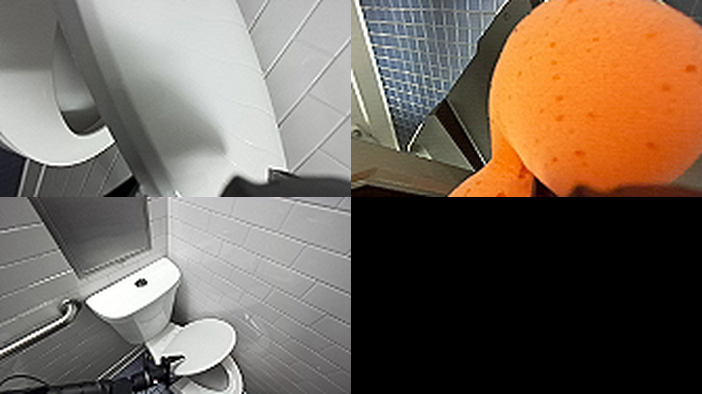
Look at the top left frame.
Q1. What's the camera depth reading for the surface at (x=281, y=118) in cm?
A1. It's about 39.4 cm away.

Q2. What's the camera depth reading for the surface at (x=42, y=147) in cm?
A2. It's about 27.3 cm away.

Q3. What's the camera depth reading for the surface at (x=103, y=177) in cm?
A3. It's about 65.9 cm away.

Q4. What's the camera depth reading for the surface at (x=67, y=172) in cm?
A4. It's about 74.6 cm away.

